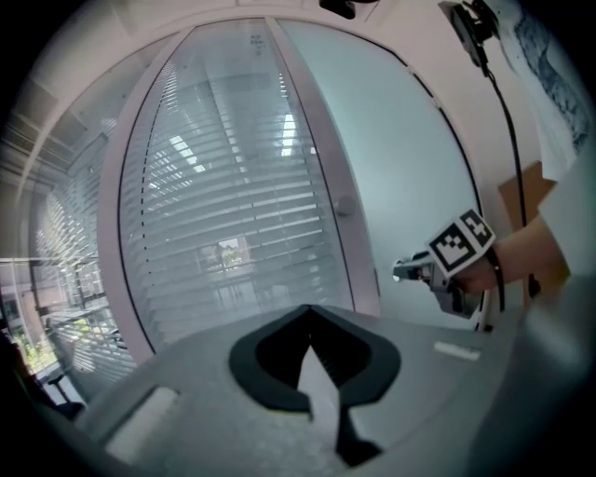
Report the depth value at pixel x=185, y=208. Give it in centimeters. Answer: Around 16.5 centimeters
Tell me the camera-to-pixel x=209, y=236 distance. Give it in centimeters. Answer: Around 17.2 centimeters
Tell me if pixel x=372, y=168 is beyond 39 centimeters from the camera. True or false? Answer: False
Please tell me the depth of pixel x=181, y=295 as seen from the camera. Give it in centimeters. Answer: Around 15.5 centimeters
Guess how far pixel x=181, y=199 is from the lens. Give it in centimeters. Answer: Around 16.3 centimeters
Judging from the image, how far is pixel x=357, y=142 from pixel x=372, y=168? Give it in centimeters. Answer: Around 6.4 centimeters
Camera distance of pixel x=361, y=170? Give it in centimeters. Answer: Around 24.2 centimeters
